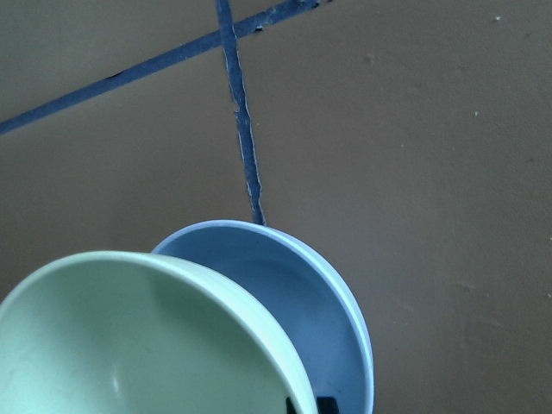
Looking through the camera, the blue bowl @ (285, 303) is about 226 mm away.
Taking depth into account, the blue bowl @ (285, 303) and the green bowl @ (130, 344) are 84 mm apart.
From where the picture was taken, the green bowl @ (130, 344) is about 185 mm away.
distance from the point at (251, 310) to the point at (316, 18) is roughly 161 mm
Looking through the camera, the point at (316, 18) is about 222 mm away.
